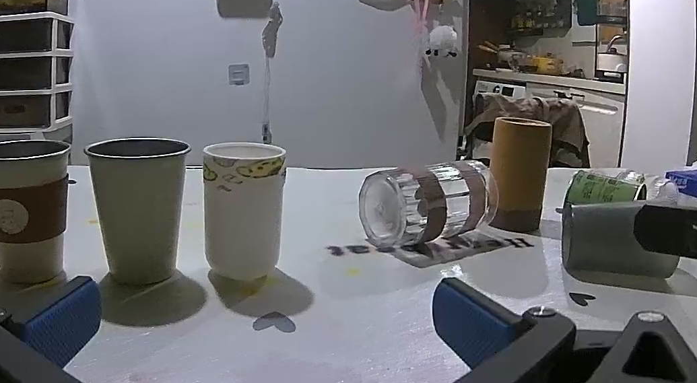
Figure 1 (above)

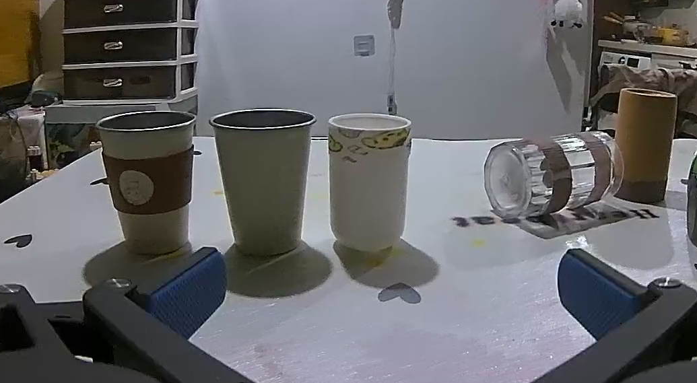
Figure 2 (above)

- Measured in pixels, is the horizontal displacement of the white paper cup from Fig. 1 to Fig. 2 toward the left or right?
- right
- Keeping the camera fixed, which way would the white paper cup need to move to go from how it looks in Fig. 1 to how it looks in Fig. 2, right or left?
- right
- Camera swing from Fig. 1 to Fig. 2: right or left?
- left
